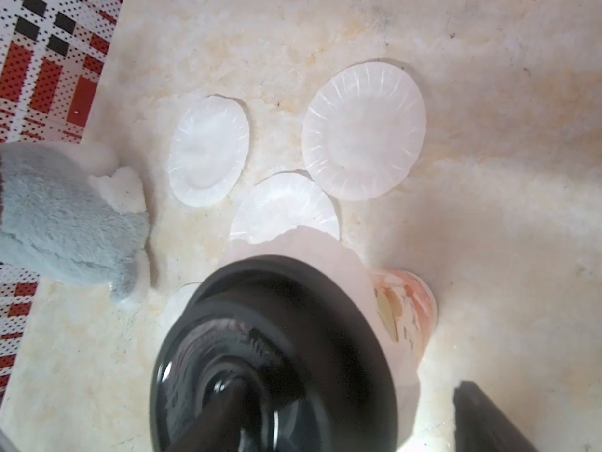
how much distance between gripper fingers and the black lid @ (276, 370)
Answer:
The black lid @ (276, 370) is 2.5 centimetres away.
